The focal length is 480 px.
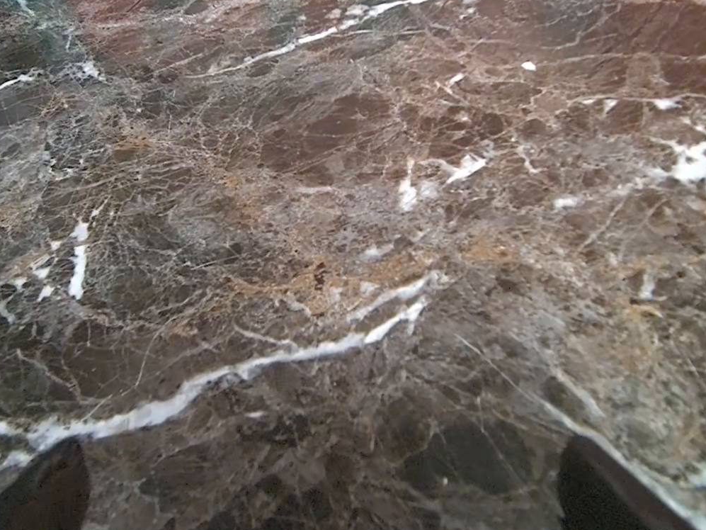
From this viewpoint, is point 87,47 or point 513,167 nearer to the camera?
point 513,167

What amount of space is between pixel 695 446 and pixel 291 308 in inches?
5.13

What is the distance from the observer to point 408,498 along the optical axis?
5.92 inches

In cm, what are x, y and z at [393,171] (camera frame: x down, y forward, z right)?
(-4.0, 21.1, 1.8)

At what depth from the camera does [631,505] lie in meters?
0.083

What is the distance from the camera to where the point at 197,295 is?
0.621ft

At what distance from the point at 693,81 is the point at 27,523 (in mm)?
277

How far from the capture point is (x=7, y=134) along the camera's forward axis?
251 millimetres

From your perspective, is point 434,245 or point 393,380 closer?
point 393,380

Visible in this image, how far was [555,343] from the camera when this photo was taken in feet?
0.550

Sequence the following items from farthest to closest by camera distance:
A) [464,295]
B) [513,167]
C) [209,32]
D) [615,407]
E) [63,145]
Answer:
[209,32] > [63,145] > [513,167] > [464,295] > [615,407]

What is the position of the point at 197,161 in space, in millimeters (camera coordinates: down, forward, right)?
(-48, 226, -77)

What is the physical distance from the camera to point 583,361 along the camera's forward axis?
0.539 ft

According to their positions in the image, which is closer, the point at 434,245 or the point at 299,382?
the point at 299,382

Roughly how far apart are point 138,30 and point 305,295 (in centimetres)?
22.5

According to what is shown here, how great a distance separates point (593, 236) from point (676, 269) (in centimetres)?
2.8

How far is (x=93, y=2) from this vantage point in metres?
0.316

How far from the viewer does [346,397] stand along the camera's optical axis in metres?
0.165

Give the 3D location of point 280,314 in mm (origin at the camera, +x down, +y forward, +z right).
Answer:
(16, 182, -28)

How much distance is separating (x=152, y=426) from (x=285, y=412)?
46 millimetres

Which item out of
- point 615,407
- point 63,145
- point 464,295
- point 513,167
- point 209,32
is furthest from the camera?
point 209,32

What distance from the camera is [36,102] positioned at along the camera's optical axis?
26.4 cm

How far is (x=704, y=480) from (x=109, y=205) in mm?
238
